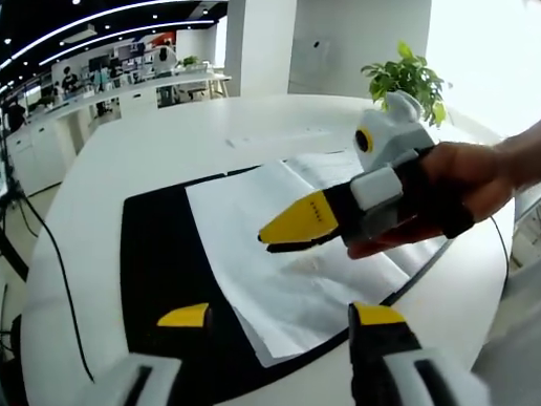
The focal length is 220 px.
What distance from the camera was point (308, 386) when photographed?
0.133 m

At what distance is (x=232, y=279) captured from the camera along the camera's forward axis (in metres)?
0.218

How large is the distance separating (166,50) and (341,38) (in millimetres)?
3327

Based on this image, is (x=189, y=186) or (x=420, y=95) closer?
(x=189, y=186)

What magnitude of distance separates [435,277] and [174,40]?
734.4 centimetres

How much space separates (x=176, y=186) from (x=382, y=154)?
1.033ft

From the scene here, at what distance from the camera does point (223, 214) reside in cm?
29.9

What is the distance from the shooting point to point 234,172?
39.3cm

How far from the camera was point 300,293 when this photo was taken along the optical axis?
206 millimetres

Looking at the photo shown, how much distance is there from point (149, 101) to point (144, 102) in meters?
0.056

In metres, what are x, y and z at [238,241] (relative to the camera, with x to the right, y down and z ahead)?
(-0.038, 0.046, 0.260)

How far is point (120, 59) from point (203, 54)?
3070 millimetres

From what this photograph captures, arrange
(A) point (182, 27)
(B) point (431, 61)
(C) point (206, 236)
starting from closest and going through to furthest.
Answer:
(C) point (206, 236)
(B) point (431, 61)
(A) point (182, 27)

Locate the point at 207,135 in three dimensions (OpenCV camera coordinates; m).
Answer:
(-0.166, -0.175, 0.543)

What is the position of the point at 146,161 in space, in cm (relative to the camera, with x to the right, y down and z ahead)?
(-27.7, -9.3, 43.0)

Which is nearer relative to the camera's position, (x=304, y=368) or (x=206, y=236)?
(x=304, y=368)

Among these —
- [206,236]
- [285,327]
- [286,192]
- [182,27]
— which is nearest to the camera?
[285,327]

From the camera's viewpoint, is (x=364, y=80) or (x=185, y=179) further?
(x=364, y=80)

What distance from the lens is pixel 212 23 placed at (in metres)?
4.859

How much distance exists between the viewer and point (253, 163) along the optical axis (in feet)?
1.393

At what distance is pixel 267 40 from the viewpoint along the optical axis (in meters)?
2.287

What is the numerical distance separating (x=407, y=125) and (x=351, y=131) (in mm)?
522

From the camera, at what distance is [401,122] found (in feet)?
0.544
